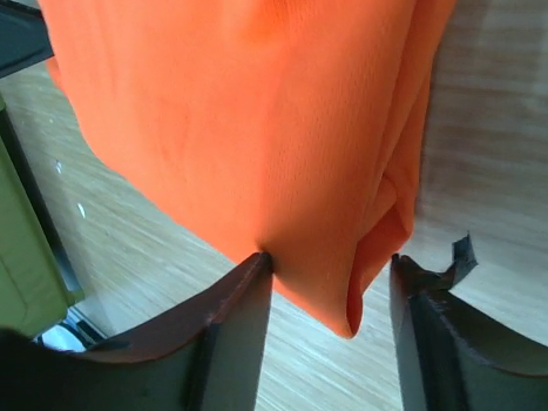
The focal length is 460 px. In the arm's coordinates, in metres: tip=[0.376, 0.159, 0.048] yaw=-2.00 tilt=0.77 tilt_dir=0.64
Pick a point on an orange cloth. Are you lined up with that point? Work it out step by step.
Orange cloth: at (243, 68)
Spot straight below the gripper: (328, 264)
Gap right in the image ≈ -0.048 m
Gap up in the image ≈ 0.053 m
Image right, in the arm's axes = (cos(yaw), sin(yaw)) = (cos(-2.00), sin(-2.00)) = (-0.416, -0.909)
Image up, in the arm's axes = (-sin(yaw), cos(yaw)) = (0.909, -0.416)
Move = gap right * image right + gap up * image up = -0.048 * (-0.416, -0.909) + 0.053 * (0.909, -0.416) = (0.068, 0.022) m
Target = tip + move = (0.376, 0.159) + (0.068, 0.022) = (0.444, 0.181) m
Distance to move = sqrt(0.068^2 + 0.022^2) = 0.071 m
Lined up (within 0.02 m)? 0.071 >= 0.02, so no
